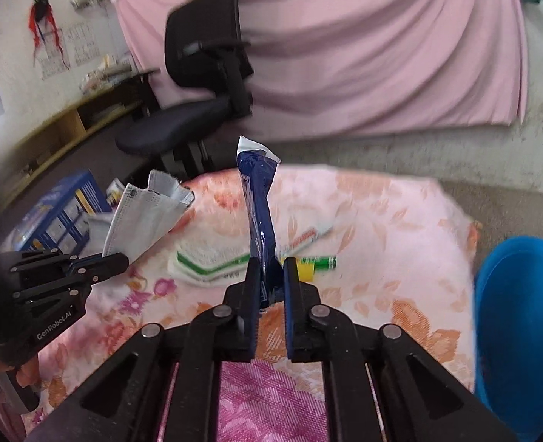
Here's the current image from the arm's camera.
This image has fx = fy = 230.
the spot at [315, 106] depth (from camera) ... 81.8 centimetres
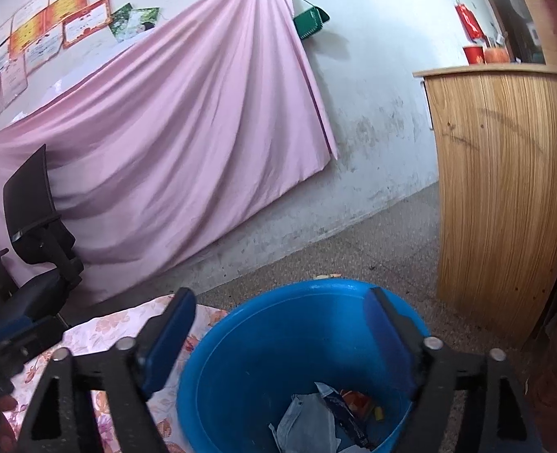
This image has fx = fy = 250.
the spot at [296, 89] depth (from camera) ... 93.3 centimetres
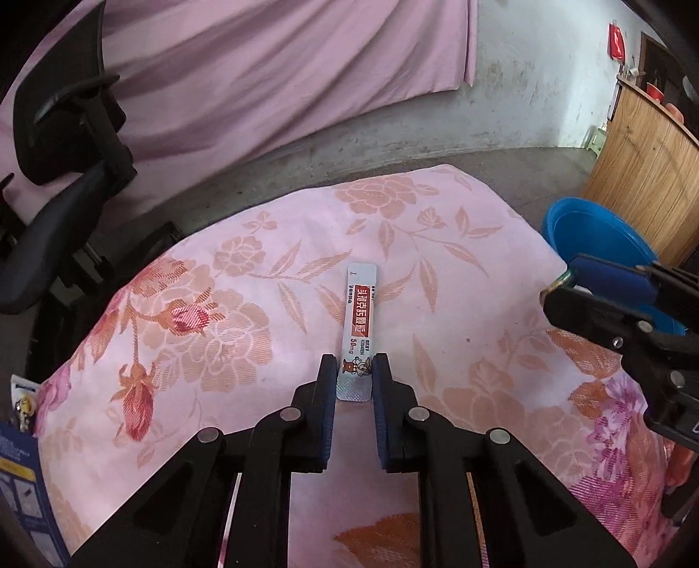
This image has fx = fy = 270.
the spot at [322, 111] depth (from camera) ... 69.1 centimetres
